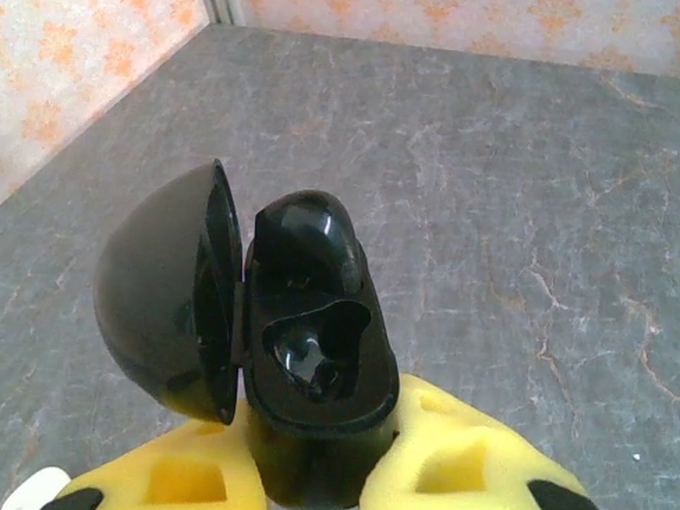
Should the lid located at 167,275 be moved right or left so that it lands in the horizontal middle of the photo?
Right
what move in the camera's directions, left/right, up/down and forward/back, gets the glossy black charging case located at 190,314 to where the lid located at 167,275 is? [m]
Left: 0.004 m, up: 0.004 m, forward: 0.004 m
Does the glossy black charging case located at 190,314 measure wider than 0.1 m? Reply YES or NO.
NO
